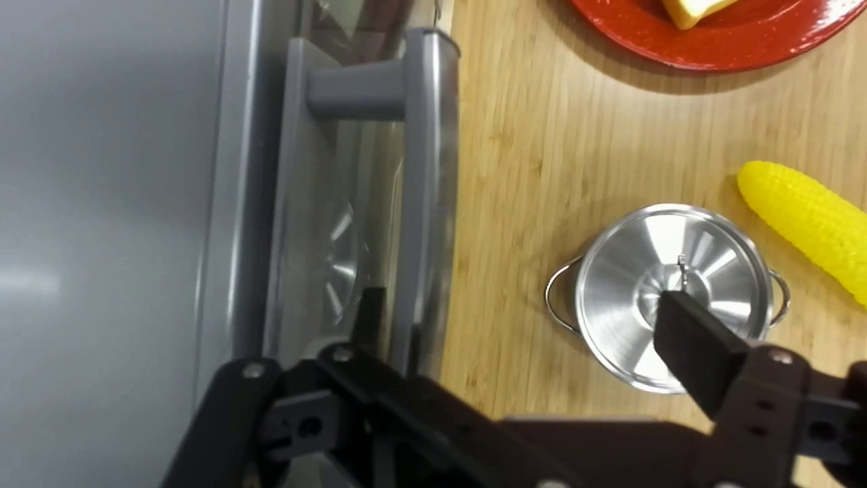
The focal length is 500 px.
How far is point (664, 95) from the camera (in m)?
0.378
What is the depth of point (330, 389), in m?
0.110
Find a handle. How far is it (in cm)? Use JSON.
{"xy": [427, 204], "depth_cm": 13.0}
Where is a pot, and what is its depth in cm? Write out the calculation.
Pixel: (626, 299)
Edge pixels: (590, 349), (749, 238)
Size in the image = sqrt((749 - 590)**2 + (349 - 238)**2) = 194 px
True size ~ 12.2 cm
Distance = focal length * true size / size in the image = 500 * 12.2 / 194 = 31.4 cm
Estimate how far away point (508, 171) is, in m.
0.389
